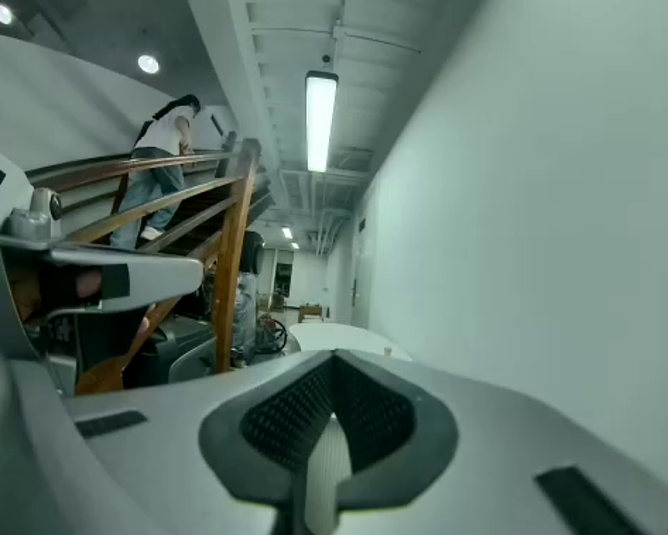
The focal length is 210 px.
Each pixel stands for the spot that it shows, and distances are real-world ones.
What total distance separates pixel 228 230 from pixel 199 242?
0.789 ft

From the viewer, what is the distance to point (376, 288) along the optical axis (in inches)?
64.49

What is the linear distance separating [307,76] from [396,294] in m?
1.370

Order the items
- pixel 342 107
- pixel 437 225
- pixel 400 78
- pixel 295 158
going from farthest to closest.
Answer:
pixel 295 158 > pixel 342 107 > pixel 400 78 > pixel 437 225

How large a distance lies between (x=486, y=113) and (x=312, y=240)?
4295mm

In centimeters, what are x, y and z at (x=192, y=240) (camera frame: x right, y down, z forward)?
(-112.6, -19.7, 151.1)

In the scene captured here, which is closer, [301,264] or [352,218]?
[352,218]

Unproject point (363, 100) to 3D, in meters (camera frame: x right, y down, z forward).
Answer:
(0.237, -1.317, 1.393)

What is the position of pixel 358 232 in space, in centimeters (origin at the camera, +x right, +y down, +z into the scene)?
(29.7, -43.4, 258.3)

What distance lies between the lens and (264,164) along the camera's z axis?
2119mm

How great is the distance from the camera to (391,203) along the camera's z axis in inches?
56.05

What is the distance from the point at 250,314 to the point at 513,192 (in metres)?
2.341

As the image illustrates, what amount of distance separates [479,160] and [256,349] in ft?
9.843

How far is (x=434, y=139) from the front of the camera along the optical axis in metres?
0.845

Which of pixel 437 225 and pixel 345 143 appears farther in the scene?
pixel 345 143

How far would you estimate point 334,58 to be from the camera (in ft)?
3.289

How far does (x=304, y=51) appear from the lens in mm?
982

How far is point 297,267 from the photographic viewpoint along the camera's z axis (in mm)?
5179

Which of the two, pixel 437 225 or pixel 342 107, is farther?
pixel 342 107

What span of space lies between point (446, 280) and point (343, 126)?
1700 millimetres

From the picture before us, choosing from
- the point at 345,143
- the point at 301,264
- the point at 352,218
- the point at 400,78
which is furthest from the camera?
the point at 301,264

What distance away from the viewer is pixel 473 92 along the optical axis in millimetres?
537

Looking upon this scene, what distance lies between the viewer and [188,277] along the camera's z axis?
13.1 centimetres
